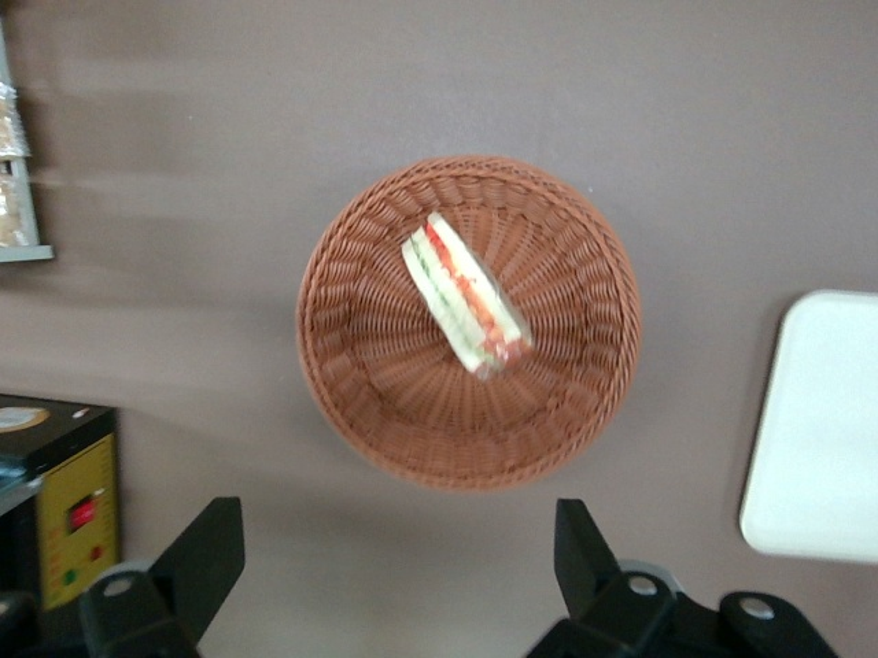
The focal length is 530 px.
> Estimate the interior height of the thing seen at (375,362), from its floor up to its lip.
4.5 centimeters
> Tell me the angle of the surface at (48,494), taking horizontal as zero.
89 deg
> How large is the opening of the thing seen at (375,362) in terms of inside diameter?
27.5 centimeters
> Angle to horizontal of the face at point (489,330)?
33 deg
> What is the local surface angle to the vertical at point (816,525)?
90 deg
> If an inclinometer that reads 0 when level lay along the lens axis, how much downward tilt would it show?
78 deg
